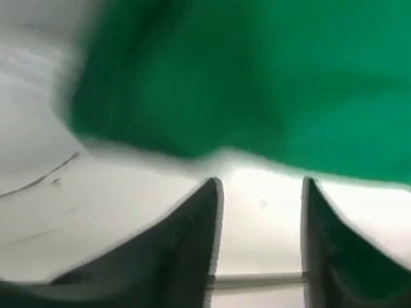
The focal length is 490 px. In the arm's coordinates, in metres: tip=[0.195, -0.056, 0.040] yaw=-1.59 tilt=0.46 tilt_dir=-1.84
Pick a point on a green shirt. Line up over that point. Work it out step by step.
Green shirt: at (376, 15)
Going straight down, the gripper lands at: (220, 107)
Error right in the picture ~ 0.058 m
Error up in the picture ~ 0.019 m
Picture right, in the arm's axes = (cos(yaw), sin(yaw)) = (cos(-1.59), sin(-1.59)) = (-0.019, -1.000)
Picture up, in the arm's axes = (-sin(yaw), cos(yaw)) = (1.000, -0.019)
Move = error right * picture right + error up * picture up = 0.058 * (-0.019, -1.000) + 0.019 * (1.000, -0.019) = (0.018, -0.058) m
New position = tip + move = (0.195, -0.056) + (0.018, -0.058) = (0.213, -0.114) m
Length of the move = sqrt(0.018**2 + (-0.058)**2) = 0.061 m
Lined up already (within 0.02 m)? 0.061 >= 0.02, so no
